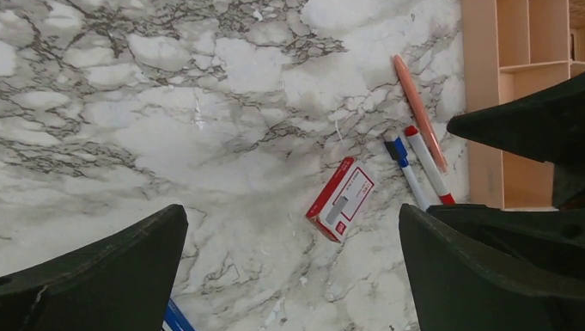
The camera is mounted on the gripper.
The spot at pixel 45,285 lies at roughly 74 millimetres from the camera.
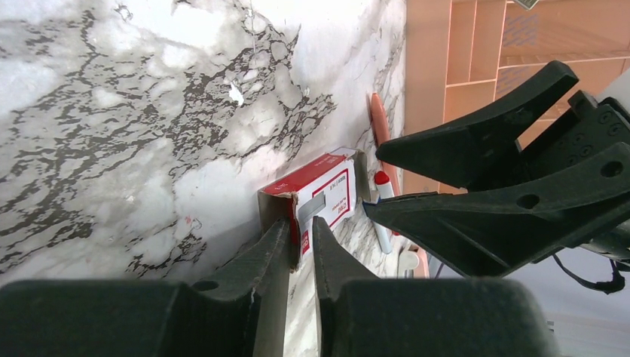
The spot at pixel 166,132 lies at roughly 100 millimetres from the camera.
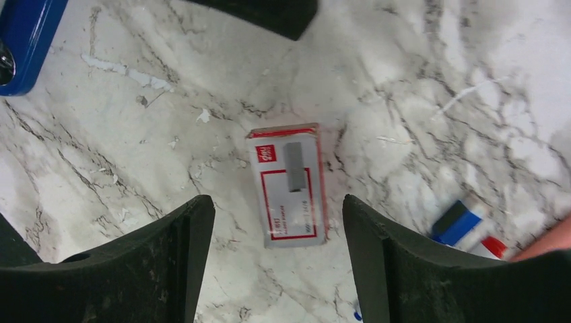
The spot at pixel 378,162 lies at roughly 166 millimetres from the camera.
